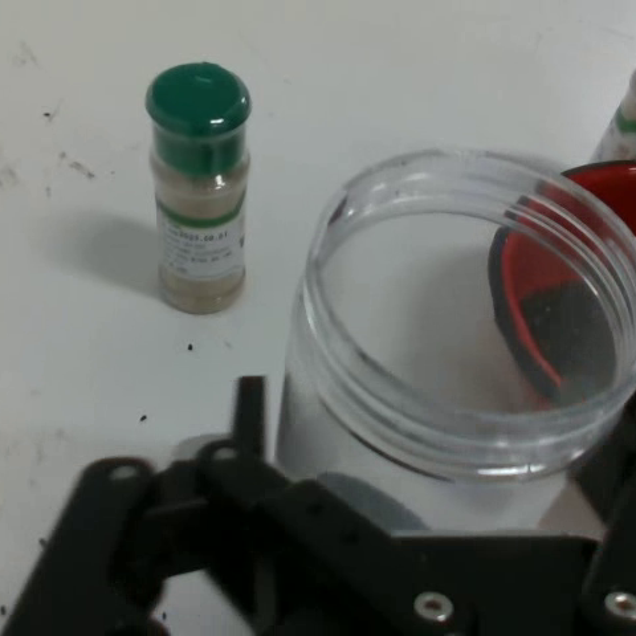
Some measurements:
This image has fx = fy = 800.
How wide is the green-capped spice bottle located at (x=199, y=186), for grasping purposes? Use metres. about 0.034 meters
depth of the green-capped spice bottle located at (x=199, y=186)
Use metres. about 0.291 meters
